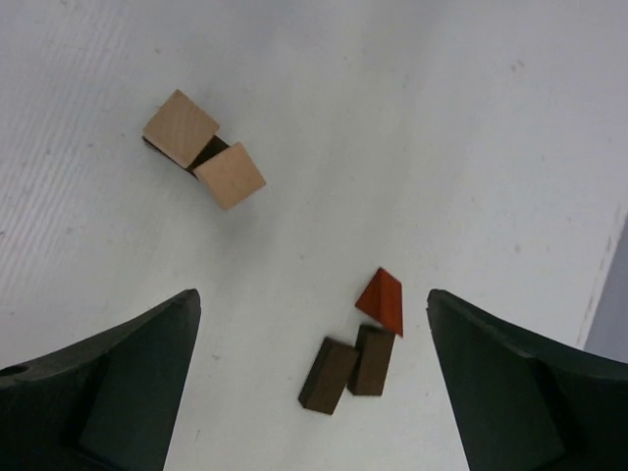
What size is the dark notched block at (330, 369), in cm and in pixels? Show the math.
Real span ≈ 5.9 cm
Edges: (313, 409), (343, 343)
Span in pixels = √((343 − 313)² + (409 − 343)²) = 72 px
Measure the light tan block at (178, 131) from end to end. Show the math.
Real span ≈ 3.1 cm
Edges: (163, 151), (198, 107)
Span in pixels = √((198 − 163)² + (151 − 107)²) = 56 px
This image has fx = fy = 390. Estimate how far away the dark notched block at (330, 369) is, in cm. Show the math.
Distance from the camera = focal length × real span ÷ span in pixels = 390 × 5.9 ÷ 72 = 32.0 cm
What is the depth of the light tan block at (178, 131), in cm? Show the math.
Distance from the camera = focal length × real span ÷ span in pixels = 390 × 3.1 ÷ 56 = 21.6 cm
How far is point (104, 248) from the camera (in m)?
0.253
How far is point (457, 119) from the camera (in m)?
0.354
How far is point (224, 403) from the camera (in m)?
0.297
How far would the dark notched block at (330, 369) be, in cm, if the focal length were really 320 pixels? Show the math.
Distance from the camera = focal length × real span ÷ span in pixels = 320 × 5.9 ÷ 72 = 26.2 cm
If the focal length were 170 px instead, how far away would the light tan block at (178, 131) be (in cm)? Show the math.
Distance from the camera = focal length × real span ÷ span in pixels = 170 × 3.1 ÷ 56 = 9.4 cm
